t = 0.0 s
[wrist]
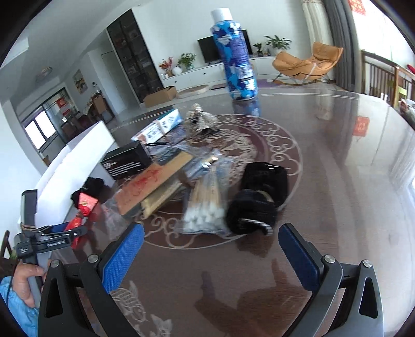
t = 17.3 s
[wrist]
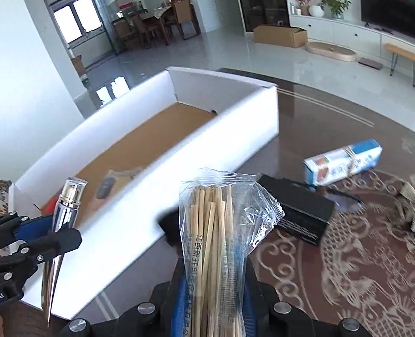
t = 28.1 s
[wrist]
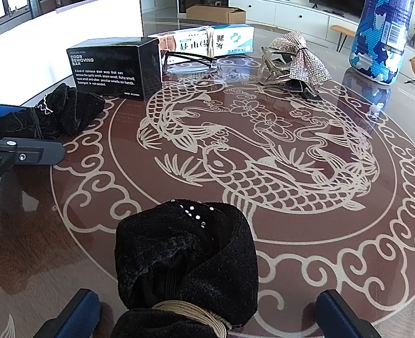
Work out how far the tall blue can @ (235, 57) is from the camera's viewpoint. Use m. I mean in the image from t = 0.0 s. 0.330 metres
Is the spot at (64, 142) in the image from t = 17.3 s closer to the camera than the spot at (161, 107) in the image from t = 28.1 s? No
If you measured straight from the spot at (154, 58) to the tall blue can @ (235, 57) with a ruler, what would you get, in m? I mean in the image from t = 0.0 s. 3.135 metres
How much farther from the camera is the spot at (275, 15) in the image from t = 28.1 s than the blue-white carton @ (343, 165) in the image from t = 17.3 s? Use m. 2.164 metres
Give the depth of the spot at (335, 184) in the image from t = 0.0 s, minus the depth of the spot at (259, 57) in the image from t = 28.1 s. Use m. -0.182 metres
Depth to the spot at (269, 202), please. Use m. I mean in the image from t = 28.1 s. 0.149 metres
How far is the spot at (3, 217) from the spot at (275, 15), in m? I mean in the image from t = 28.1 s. 3.071 metres
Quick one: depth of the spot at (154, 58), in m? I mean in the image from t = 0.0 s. 2.375 metres
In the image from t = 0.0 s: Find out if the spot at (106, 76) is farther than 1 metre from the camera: Yes
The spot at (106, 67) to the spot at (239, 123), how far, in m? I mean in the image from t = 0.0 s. 5.290 metres
